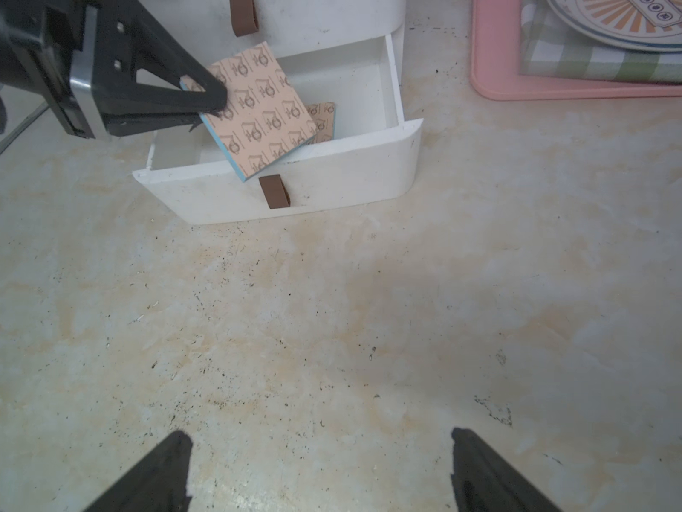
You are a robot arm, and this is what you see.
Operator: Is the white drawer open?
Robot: Yes, it's open.
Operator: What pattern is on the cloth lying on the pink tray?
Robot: Green and white checks
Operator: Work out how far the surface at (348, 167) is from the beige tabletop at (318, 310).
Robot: 4.9 inches
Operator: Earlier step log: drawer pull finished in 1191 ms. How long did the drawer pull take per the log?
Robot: The drawer pull took 1191 ms.
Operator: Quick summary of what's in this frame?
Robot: A black gripper holds a flat patterned square over an open white drawer on a mottled beige surface, with a pink tray at the upper right.
